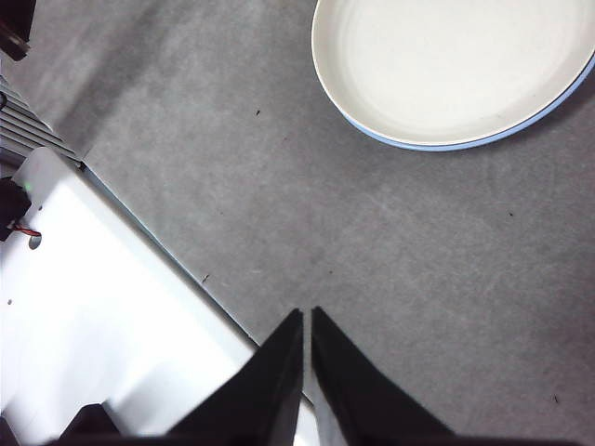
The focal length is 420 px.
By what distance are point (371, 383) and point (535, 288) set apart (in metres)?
0.226

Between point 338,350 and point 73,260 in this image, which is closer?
point 338,350

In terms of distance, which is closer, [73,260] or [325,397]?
[325,397]

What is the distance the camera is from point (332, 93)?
1.068 feet

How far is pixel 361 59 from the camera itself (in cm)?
35.0

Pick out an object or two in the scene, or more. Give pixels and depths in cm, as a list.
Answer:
- white plate [446, 65]: 32.0 cm

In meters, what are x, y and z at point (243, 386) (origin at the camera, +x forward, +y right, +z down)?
(0.080, -0.012, 0.031)

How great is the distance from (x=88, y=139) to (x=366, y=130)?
324mm

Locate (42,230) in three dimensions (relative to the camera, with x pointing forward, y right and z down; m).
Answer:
(0.441, -0.274, 0.010)

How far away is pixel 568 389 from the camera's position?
0.805 feet

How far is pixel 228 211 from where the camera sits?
369 mm

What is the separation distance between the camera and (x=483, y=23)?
31.6 centimetres

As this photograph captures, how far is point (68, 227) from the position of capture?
42.7cm

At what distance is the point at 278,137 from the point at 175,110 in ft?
0.419

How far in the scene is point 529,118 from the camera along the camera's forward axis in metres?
0.267

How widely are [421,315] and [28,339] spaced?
1.234ft

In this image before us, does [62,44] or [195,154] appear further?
[62,44]

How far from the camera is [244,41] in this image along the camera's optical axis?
41.3cm
